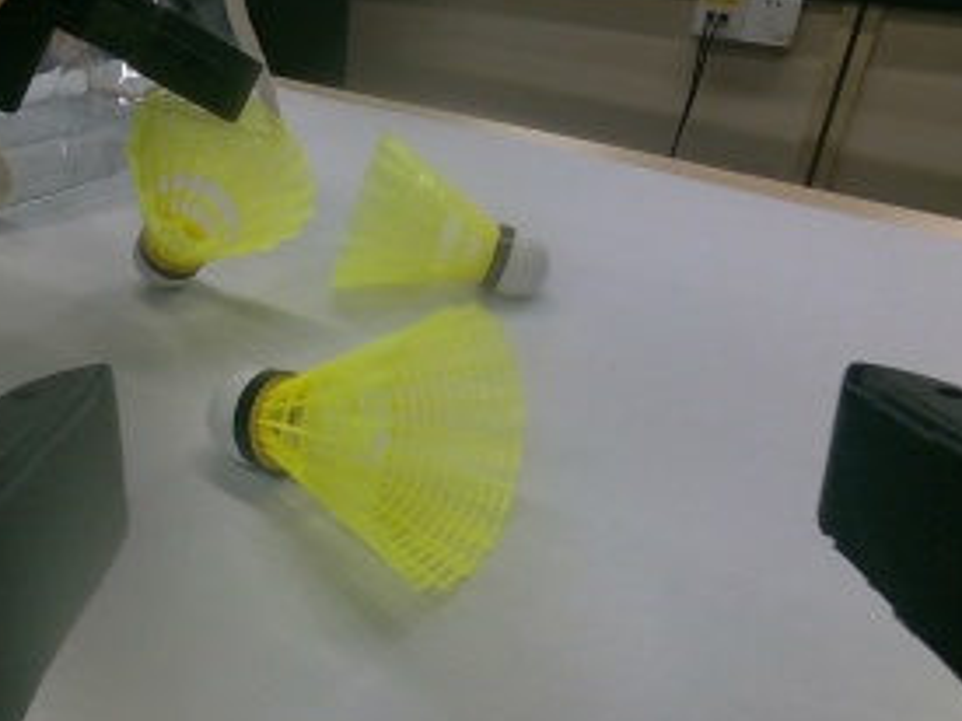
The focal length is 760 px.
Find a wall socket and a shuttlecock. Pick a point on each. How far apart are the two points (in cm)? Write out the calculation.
Wall socket: pixel (764, 15), depth ≈ 132.4 cm
Shuttlecock: pixel (418, 491), depth ≈ 19.6 cm
Gap across the image ≈ 87.5 cm
Depth gap = 132.4 − 19.6 = 112.8 cm
Total distance = √(gap across the image² + depth gap²) = √(87.5² + 112.8²) = 142.8 cm
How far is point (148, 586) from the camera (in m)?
0.175
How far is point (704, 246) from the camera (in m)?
0.352
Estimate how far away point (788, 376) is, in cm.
25.9
